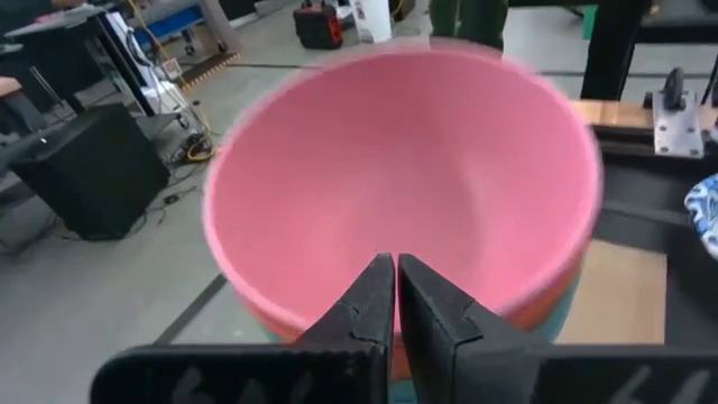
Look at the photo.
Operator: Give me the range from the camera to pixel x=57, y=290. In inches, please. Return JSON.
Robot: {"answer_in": 73.7}
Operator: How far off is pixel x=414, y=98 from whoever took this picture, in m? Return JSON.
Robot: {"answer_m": 0.197}
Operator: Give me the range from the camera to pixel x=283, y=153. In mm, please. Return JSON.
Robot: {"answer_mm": 187}
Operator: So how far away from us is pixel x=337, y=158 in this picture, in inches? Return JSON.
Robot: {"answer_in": 8.0}
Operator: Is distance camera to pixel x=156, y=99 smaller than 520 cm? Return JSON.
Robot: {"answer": true}
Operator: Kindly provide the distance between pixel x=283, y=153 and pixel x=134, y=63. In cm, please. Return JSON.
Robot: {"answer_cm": 337.7}
